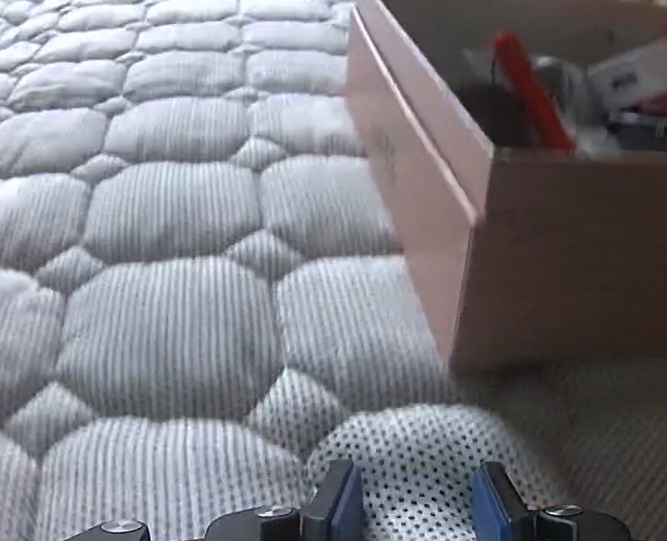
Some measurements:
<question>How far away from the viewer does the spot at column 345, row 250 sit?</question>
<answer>24.9 cm.</answer>
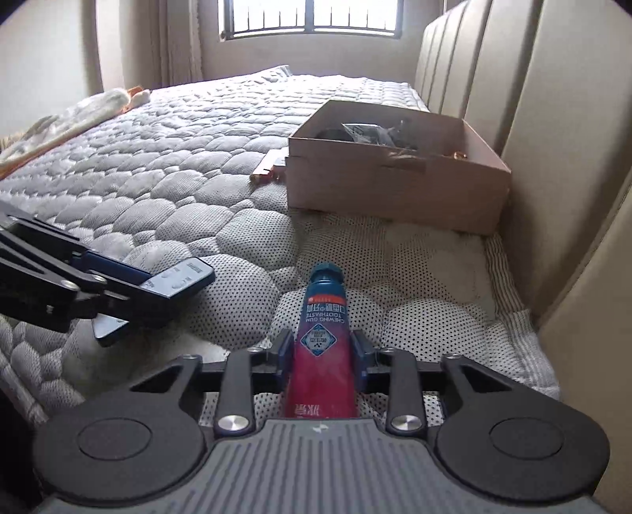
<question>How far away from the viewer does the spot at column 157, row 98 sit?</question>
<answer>96.5 cm.</answer>
